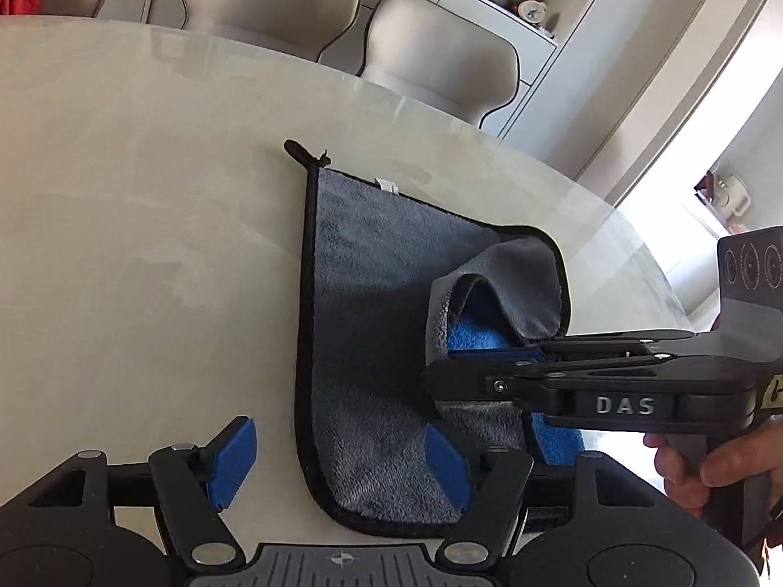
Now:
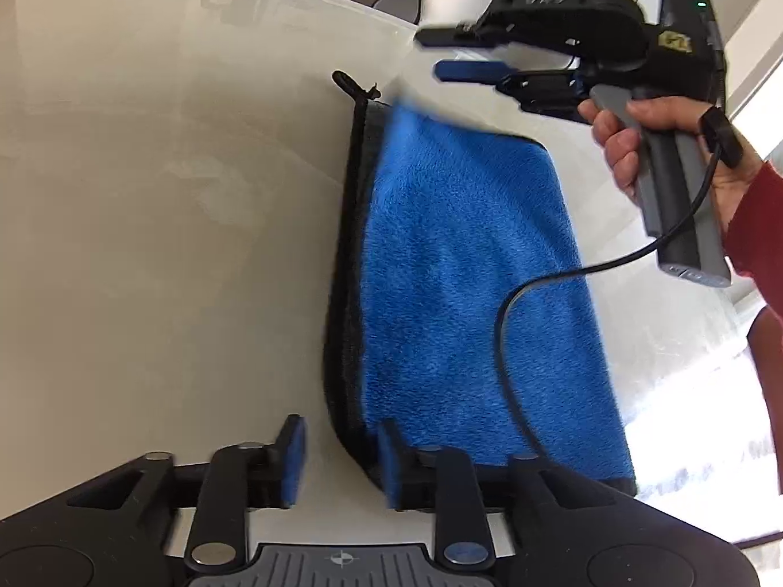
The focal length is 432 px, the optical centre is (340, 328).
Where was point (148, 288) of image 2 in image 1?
[123, 377]
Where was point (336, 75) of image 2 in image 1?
[287, 144]
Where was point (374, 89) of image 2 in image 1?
[324, 157]
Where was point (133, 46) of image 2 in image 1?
[89, 116]
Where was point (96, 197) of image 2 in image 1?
[64, 284]
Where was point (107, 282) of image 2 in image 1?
[82, 372]
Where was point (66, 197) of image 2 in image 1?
[34, 284]
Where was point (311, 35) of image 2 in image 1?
[261, 98]
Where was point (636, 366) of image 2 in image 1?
hidden
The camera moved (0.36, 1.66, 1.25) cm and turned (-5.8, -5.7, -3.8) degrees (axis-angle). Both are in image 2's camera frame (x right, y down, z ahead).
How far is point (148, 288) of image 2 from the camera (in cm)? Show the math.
Same point in image 1: (123, 377)
Lens distortion: too large to triangulate
Depth: about 19.0 cm
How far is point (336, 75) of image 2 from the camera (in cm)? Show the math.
Same point in image 1: (287, 144)
Lens distortion: too large to triangulate
Depth: about 32.7 cm
